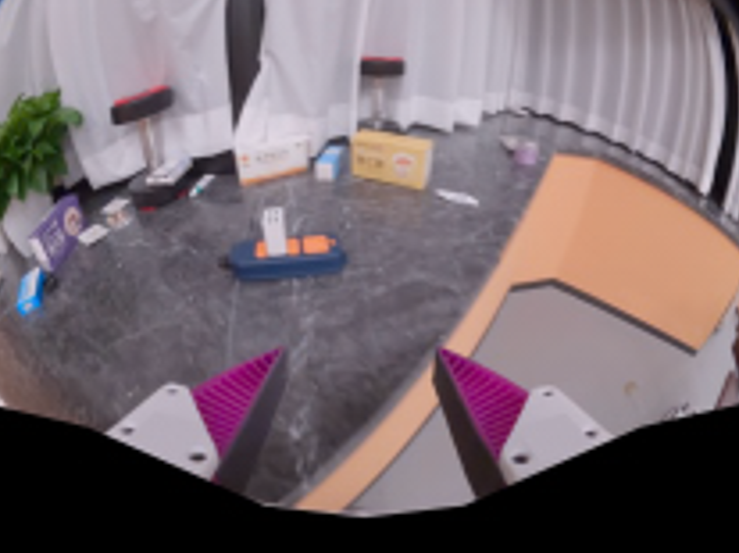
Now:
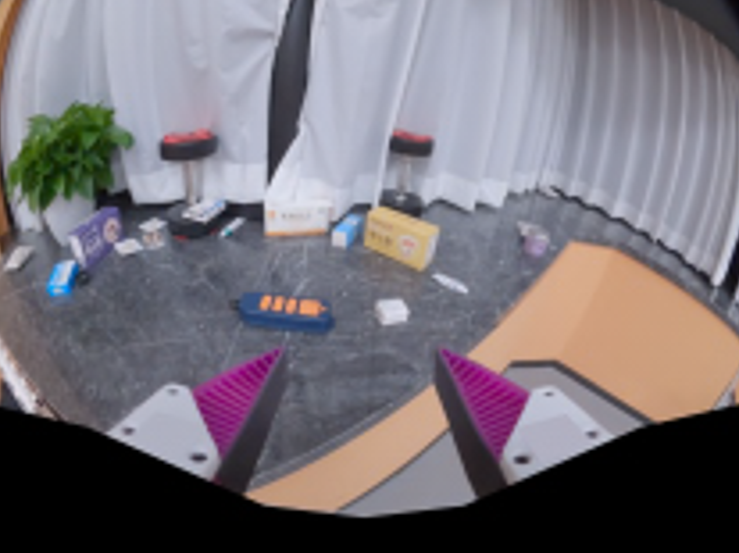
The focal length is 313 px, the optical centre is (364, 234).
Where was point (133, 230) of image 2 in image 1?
[96, 216]
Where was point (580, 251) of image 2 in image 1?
[564, 163]
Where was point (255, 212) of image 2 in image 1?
[224, 164]
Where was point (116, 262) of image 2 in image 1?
[82, 255]
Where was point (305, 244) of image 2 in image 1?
[287, 184]
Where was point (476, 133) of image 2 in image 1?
[446, 52]
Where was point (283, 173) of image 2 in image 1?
[250, 113]
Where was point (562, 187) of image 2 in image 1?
[531, 105]
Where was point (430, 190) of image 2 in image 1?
[405, 115]
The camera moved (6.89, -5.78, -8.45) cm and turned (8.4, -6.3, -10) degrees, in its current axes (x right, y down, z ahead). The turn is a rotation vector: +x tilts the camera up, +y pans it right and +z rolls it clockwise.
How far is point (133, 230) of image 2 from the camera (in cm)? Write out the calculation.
Match in image 1: (96, 216)
Lens distortion: too large to triangulate
Estimated depth ~ 74.0 cm
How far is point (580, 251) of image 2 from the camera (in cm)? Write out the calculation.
Match in image 1: (564, 163)
Lens distortion: too large to triangulate
Estimated depth ~ 116.0 cm
